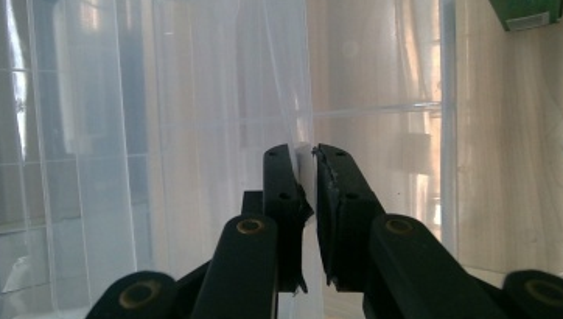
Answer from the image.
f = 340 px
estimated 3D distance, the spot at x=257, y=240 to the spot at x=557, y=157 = 9.1 inches
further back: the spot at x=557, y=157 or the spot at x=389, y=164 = the spot at x=389, y=164
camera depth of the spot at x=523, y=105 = 8.7 inches
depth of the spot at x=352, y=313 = 12.3 inches
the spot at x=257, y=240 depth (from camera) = 2.7 inches
